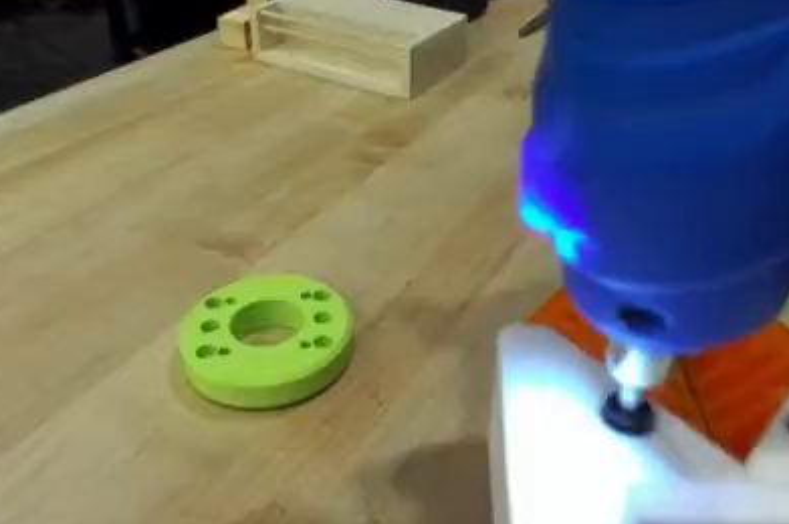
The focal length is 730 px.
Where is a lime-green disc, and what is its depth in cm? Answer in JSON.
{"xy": [253, 371], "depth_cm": 35.7}
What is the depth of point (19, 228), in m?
0.480
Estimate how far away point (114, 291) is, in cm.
43.2
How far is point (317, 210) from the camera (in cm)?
51.6
